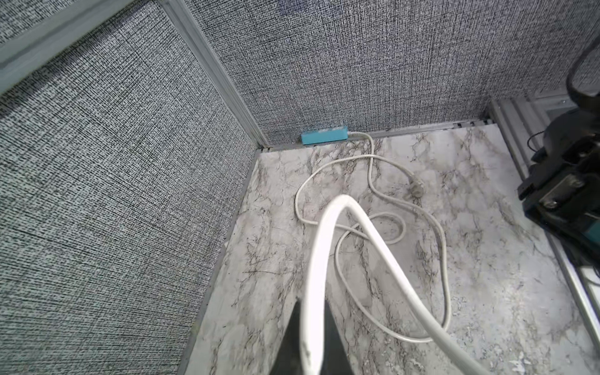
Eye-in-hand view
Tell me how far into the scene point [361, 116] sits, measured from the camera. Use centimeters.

66.3 cm

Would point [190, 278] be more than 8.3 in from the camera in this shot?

yes

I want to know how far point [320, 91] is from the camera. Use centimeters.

61.5 cm

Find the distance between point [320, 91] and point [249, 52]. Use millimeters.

214 mm

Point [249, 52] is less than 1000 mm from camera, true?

yes

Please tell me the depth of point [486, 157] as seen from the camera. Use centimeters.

49.1 cm

